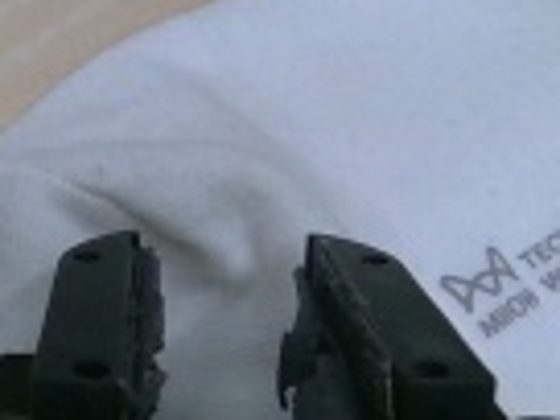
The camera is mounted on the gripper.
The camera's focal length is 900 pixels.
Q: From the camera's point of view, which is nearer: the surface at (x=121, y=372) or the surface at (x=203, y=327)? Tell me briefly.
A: Looks like the surface at (x=121, y=372).
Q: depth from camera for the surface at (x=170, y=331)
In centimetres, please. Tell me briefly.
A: Approximately 9.9 cm.
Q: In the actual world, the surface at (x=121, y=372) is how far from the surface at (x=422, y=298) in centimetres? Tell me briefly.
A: Best guess: 3.1 cm.
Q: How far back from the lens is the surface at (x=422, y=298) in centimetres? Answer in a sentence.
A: It's roughly 8.7 cm from the lens.
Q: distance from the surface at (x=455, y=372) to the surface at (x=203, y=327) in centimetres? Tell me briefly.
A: About 3.4 cm, straight-line.
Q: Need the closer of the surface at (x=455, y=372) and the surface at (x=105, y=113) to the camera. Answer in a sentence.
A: That would be the surface at (x=455, y=372).
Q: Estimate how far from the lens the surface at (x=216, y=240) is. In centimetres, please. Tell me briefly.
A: Approximately 10.4 cm.
